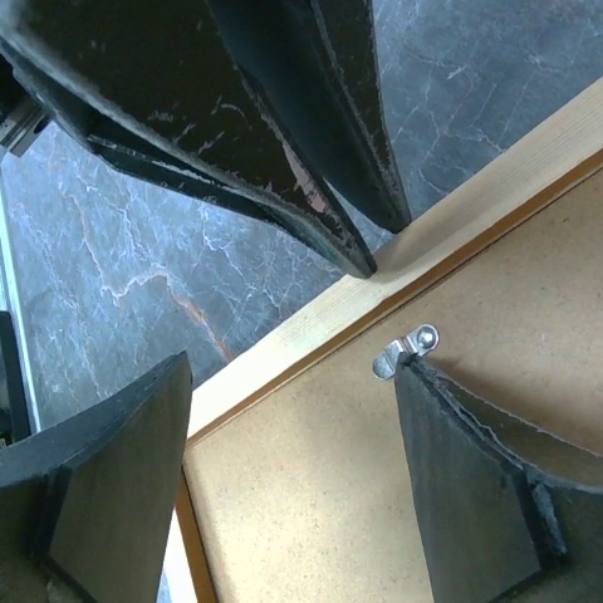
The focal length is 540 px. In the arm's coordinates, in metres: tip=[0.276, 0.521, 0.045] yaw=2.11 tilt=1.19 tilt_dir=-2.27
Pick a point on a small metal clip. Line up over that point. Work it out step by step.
Small metal clip: pixel (417, 342)
Where the gripper would land: (346, 368)
Gap right in the picture: about 0.026 m
Gap up in the picture: about 0.007 m
Picture right, in the arm's axes = (cos(yaw), sin(yaw)) = (cos(2.11), sin(2.11)) = (-0.513, 0.858)
Picture up, in the arm's axes = (-sin(yaw), cos(yaw)) = (-0.858, -0.513)
Move = gap right * picture right + gap up * picture up = 0.026 * (-0.513, 0.858) + 0.007 * (-0.858, -0.513) = (-0.019, 0.019) m
New position = tip + move = (0.276, 0.521) + (-0.019, 0.019) = (0.257, 0.540) m
Distance to move = sqrt((-0.019)^2 + 0.019^2) = 0.027 m
Lined up before the move (within 0.02 m)? 0.027 >= 0.02, so no
